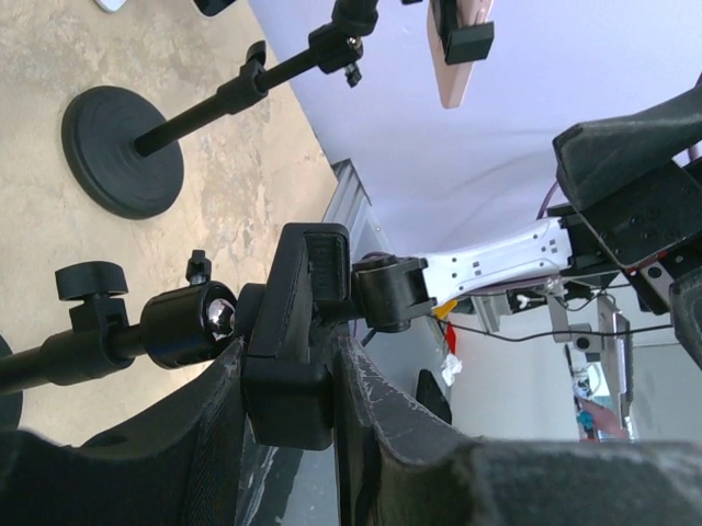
(1) Does the pink phone at (452, 76) lie left or right of the jaws? Answer in a sentence.
Solution: I'm going with right.
(2) How far past the fingertips, in the pointing direction, is the pink phone at (452, 76) (m)? Tell me briefly.
Solution: Around 0.199 meters forward.
